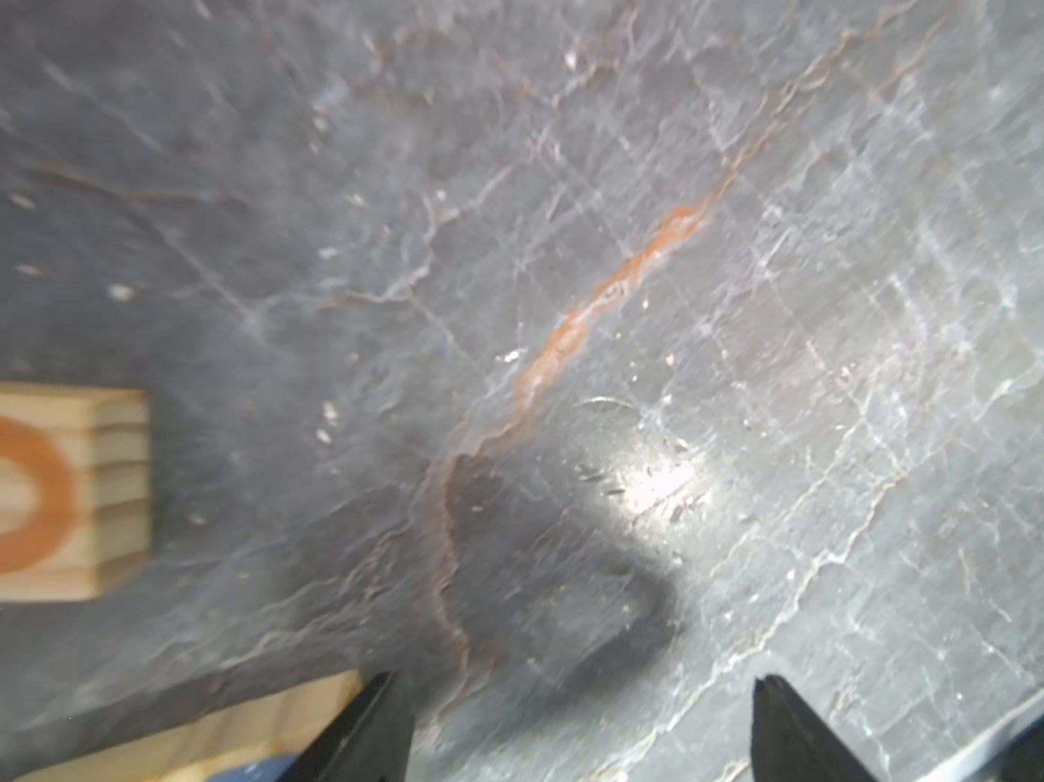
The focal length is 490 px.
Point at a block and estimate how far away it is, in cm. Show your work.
Position in the image: (6, 470)
Endpoints: (8, 382), (8, 600)
Apparent span = 600 − 382 = 218 px
Actual span ≈ 3.0 cm
Distance = focal length × actual span / apparent span = 490 × 3.0 / 218 = 6.7 cm
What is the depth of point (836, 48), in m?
0.106
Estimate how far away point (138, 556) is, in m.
0.085
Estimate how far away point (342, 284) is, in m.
0.090
